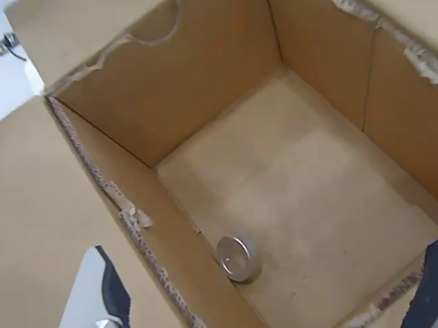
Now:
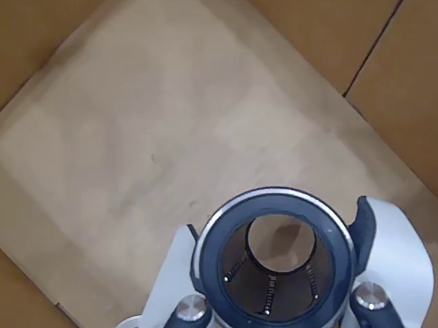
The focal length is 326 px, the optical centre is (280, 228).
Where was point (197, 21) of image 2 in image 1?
[290, 99]
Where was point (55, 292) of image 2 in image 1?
[200, 225]
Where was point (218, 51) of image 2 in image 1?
[299, 112]
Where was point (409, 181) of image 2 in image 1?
[399, 172]
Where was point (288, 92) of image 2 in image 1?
[333, 130]
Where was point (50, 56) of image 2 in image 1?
[219, 114]
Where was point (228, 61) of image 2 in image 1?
[304, 116]
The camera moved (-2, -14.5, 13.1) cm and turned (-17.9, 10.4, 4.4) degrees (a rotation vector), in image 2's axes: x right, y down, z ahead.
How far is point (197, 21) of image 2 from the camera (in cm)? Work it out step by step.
Same point in image 1: (290, 99)
Lens distortion: too large to triangulate
Estimated depth ≈ 18.8 cm
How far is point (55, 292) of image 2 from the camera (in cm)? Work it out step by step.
Same point in image 1: (200, 225)
Lens distortion: small
With the camera's turn undone = (200, 225) rotated by (17.9, -10.4, -4.4) degrees = (123, 125)
Shift in y = 125 - 292 = -167 px
Pixels from centre = 125 - 228 = -103 px
Depth = (focal length * move down - pixels from centre * move ahead) / shift = (326 * (-14.5) - (-103) * 13.1) / (-167) = (-4727 - (-1349.3)) / (-167) = -3377.7 / (-167) = 20.2 cm
